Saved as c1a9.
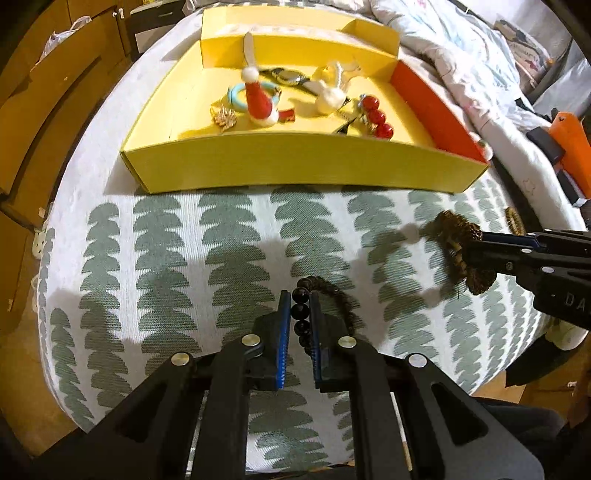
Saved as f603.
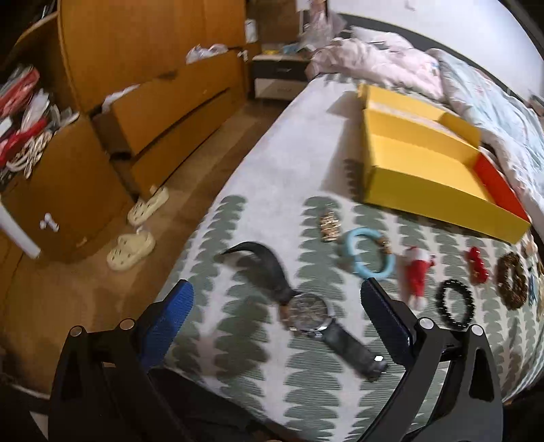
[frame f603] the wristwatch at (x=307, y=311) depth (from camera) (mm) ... 161
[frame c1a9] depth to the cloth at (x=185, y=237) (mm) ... 167
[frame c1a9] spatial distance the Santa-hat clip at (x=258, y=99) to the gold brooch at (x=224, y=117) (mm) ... 53
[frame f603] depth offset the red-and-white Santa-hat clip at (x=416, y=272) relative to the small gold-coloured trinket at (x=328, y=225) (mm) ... -57
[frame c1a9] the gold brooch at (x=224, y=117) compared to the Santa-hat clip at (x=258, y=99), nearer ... Santa-hat clip
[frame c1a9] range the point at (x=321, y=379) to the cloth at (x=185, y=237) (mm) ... 149
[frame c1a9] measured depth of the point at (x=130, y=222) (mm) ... 159
